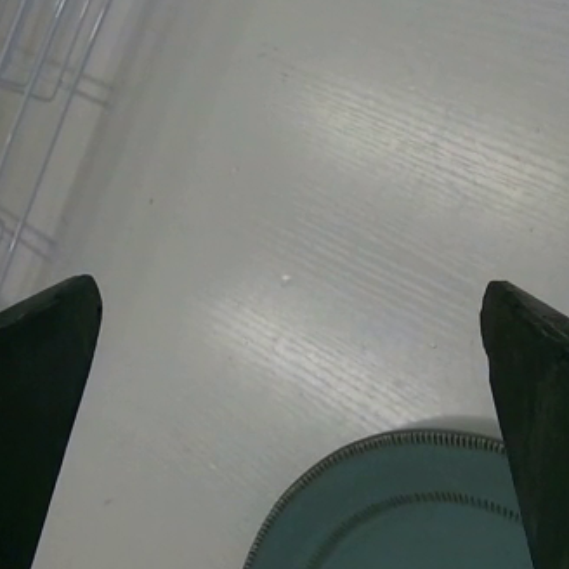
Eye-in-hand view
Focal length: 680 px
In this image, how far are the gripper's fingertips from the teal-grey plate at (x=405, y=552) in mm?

About 210 mm

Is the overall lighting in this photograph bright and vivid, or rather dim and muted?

Rather dim and muted.

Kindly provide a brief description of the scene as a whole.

The camera looks down at a pale, grained surface between two dark gripper fingers. A round teal-grey plate with a ridged rim is partly visible at the bottom, and part of a wire rack appears in the upper left corner. Most of the surface between them is clear.

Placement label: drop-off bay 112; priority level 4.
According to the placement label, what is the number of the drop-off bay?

Bay 112.

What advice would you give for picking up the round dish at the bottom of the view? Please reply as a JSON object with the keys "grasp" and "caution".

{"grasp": "Hold it by the rim and keep it level while lifting.", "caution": "Grip gently and set it down softly, as it may be breakable."}

